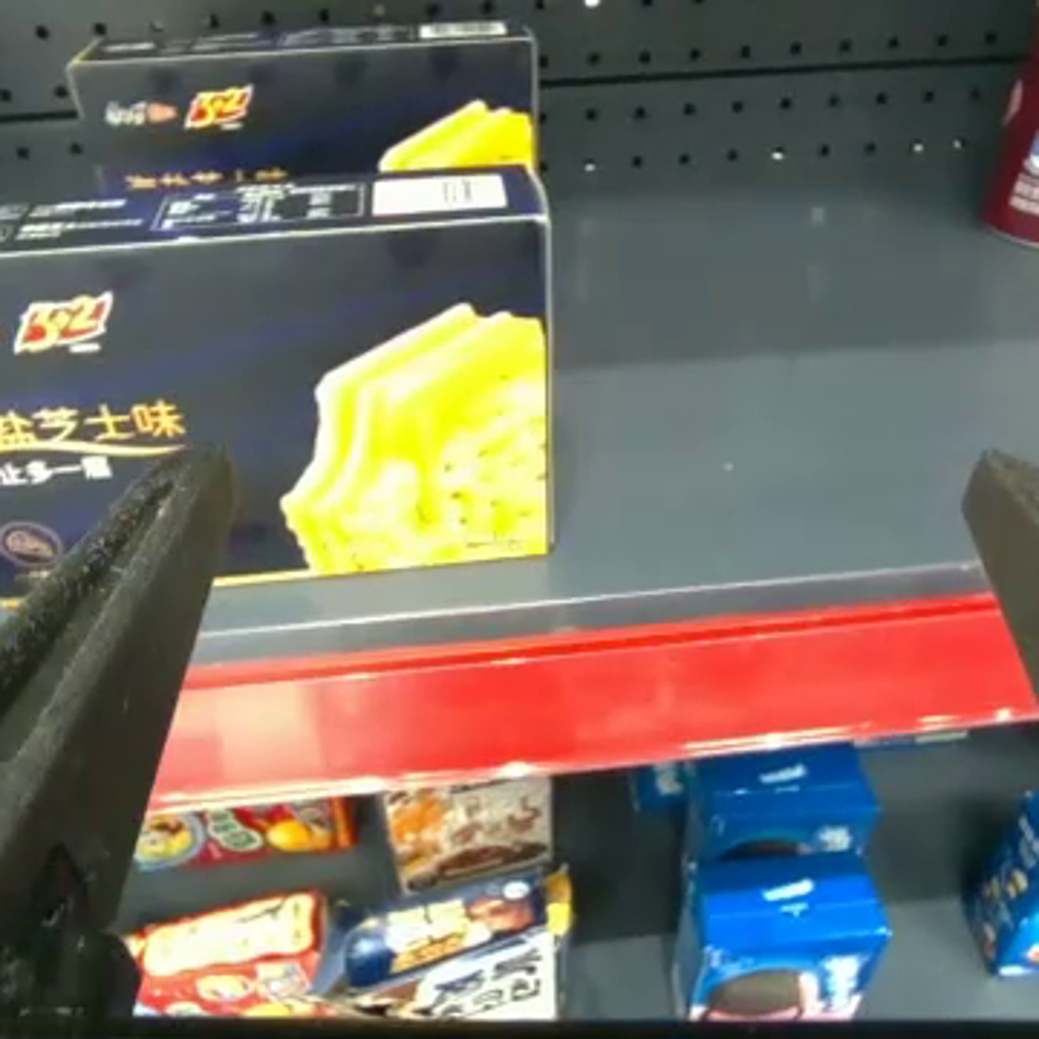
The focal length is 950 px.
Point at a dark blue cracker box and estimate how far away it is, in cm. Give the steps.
Position in the image: (382, 99)
Edges: (81, 116), (534, 95)
Apparent span = sqrt((534 - 81)**2 + (116 - 95)**2) = 453 px
Real span ~ 16.1 cm
Distance = focal length * real span / apparent span = 950 * 16.1 / 453 = 33.8 cm
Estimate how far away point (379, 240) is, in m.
0.21
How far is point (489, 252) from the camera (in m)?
0.22
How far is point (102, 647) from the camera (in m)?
0.09
